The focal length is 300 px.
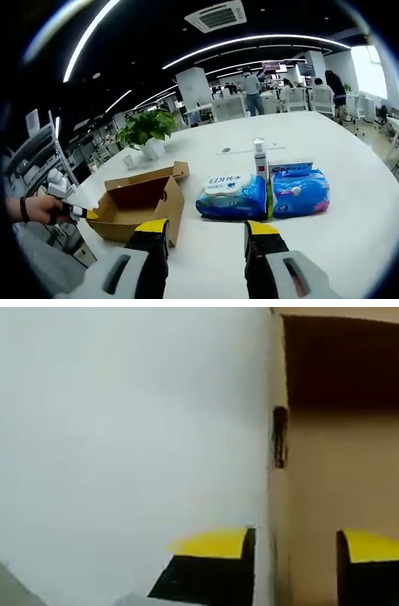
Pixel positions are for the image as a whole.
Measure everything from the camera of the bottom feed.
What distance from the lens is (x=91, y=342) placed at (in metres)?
0.29

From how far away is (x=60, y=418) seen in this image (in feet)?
0.84

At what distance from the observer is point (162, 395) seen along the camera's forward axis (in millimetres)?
246

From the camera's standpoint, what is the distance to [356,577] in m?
0.08

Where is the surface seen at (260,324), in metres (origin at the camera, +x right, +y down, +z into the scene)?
(0.054, -0.123, 0.263)

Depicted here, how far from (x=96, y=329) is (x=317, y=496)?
0.883 feet

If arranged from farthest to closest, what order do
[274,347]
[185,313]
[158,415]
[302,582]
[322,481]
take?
[185,313], [158,415], [322,481], [302,582], [274,347]

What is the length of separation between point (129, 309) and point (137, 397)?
121 millimetres

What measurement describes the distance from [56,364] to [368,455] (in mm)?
301

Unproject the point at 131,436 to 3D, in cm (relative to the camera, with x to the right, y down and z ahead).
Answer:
(-5.4, -1.3, 23.5)

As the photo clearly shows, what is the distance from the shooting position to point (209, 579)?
0.08 meters

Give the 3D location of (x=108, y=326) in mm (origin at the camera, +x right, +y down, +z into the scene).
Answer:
(-104, -129, 294)

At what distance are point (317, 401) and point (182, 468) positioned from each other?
0.11 m

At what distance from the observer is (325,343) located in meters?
0.16

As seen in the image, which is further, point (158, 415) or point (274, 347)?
point (158, 415)

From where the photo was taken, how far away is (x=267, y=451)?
0.696ft

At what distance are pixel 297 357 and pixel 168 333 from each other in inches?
5.77

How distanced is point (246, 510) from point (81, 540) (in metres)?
0.12

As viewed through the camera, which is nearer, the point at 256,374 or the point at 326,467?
the point at 326,467

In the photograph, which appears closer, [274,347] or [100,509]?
[274,347]

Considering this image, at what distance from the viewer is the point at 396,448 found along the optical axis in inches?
7.50

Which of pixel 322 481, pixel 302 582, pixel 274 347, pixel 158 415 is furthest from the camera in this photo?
pixel 158 415

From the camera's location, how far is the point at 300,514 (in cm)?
18.8
